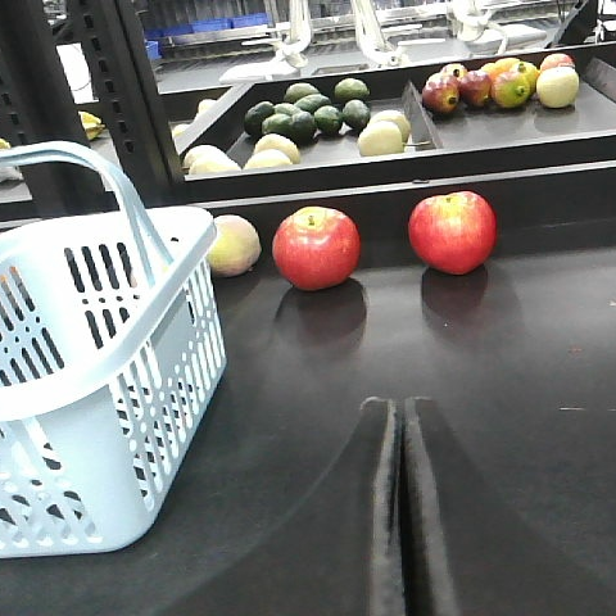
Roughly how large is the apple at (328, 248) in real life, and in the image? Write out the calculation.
True size ≈ 9.7 cm
Endpoints: (272, 248), (359, 248)
Apparent size = 359 - 272 = 87 px
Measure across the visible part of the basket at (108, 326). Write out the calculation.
True size ≈ 25.0 cm
Endpoints: (108, 162), (108, 549)
Apparent size = 549 - 162 = 387 px
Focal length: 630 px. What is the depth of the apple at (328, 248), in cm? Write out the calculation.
Distance = focal length × true size / apparent size = 630 × 9.7 / 87 = 70.2 cm
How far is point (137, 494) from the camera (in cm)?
41.5
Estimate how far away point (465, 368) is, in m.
0.567
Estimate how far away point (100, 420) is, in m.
0.376
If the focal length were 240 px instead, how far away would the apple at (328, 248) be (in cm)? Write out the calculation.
Distance = focal length × true size / apparent size = 240 × 9.7 / 87 = 26.8 cm
